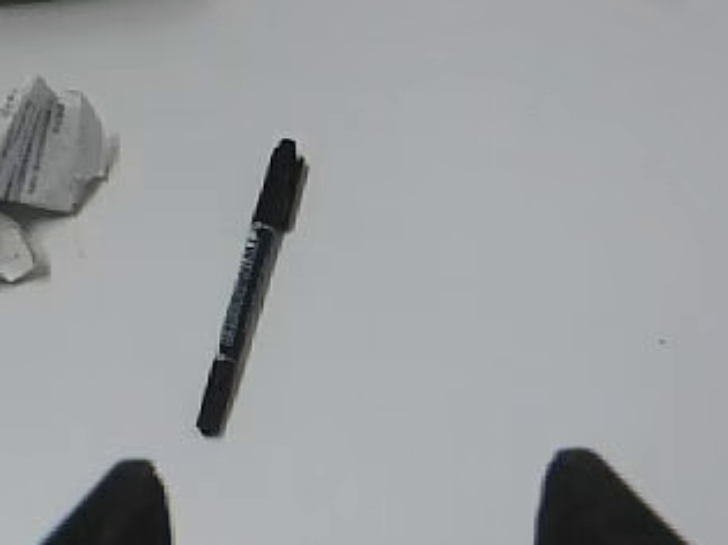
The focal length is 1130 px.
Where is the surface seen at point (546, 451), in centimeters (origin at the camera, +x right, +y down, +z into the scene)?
(6.1, 5.9, 37.4)

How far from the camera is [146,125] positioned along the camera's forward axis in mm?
477

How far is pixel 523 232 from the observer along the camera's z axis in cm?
43.6

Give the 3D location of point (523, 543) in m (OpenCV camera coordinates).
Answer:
(0.050, 0.085, 0.353)

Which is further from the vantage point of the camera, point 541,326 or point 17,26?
point 17,26

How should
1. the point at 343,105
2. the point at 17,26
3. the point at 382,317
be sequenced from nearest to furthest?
the point at 382,317
the point at 343,105
the point at 17,26

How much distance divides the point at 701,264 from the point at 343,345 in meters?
0.14

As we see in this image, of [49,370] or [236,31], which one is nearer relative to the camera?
[49,370]

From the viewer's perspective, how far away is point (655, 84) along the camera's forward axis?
1.602 ft

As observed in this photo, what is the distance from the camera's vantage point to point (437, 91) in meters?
0.49

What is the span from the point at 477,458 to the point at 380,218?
0.369 ft

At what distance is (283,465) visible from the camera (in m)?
0.37

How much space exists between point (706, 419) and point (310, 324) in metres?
0.14

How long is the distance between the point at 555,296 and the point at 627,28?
0.16m

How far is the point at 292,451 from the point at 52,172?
150mm

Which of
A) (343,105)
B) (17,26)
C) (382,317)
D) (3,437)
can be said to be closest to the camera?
(3,437)

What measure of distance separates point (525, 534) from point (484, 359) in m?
0.07

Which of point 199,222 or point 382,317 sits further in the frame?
point 199,222

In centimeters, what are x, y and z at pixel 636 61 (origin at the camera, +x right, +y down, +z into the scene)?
(11.9, -9.2, 49.8)

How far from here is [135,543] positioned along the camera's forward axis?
0.327 feet

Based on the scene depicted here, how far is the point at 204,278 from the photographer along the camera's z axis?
0.42 meters

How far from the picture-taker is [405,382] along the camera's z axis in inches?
15.46

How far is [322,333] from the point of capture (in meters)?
0.41
